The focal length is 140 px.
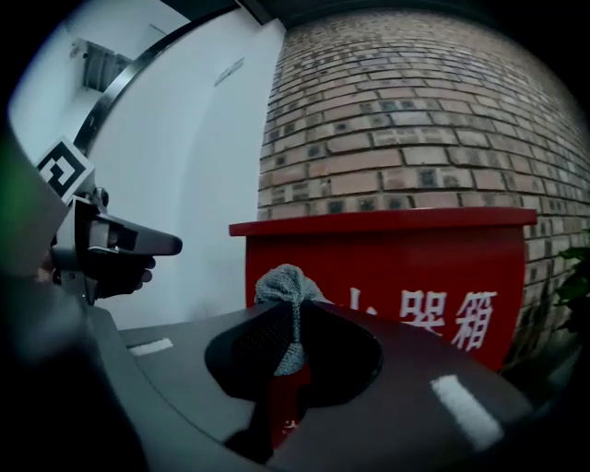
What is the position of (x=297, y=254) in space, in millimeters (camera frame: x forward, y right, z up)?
(140, 0, -22)

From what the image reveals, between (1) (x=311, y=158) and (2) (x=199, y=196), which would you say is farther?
(1) (x=311, y=158)

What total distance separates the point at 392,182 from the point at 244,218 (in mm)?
398

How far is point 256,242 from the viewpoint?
166 mm

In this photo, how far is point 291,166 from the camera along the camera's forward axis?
0.390 m

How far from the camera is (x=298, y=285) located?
0.106 meters

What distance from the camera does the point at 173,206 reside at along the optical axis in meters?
0.251

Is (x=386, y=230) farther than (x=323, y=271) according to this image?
No

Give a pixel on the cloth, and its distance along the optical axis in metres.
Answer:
(287,288), 0.103 metres

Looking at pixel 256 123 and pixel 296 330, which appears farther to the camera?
pixel 256 123

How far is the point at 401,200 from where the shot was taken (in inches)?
10.17

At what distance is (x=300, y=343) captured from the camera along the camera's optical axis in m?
0.096

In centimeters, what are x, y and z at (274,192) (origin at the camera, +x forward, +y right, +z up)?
(41.1, -6.9, 12.4)

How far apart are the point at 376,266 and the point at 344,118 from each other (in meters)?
0.429

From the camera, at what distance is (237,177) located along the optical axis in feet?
1.229

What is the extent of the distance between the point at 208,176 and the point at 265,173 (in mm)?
183

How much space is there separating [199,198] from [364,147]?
42.7cm

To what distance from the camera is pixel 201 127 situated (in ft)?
0.937
